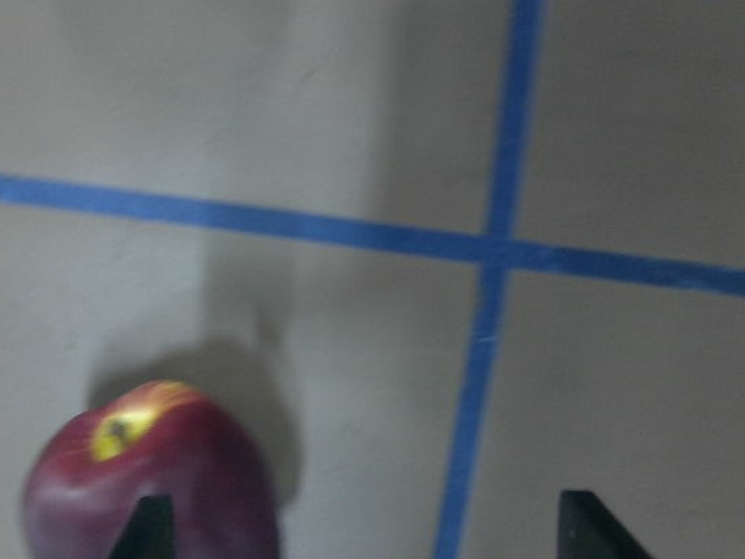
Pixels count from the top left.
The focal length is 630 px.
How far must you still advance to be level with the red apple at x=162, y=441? 2.5 centimeters
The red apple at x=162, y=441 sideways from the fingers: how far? Left: 5.6 centimeters
